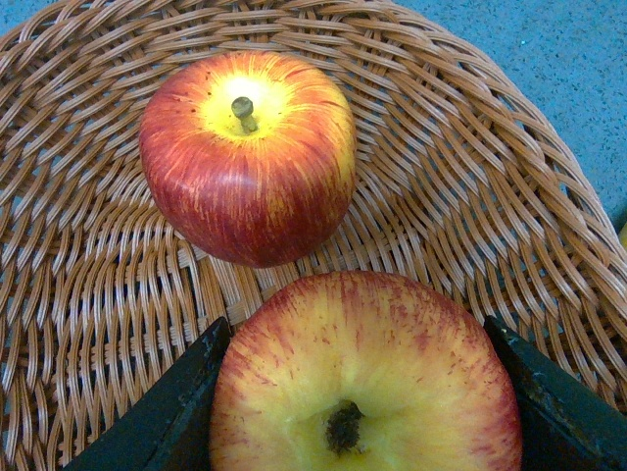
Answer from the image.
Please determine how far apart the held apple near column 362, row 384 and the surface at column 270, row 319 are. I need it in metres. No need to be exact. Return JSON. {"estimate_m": 0.02}
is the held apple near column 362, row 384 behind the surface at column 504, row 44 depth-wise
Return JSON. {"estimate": false}
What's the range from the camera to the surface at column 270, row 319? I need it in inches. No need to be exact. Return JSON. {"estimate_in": 3}
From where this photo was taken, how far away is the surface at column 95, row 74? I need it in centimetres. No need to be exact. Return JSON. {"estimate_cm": 16}
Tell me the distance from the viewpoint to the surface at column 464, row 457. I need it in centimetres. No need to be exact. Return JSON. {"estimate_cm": 7}
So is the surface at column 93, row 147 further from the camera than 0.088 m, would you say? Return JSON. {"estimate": true}
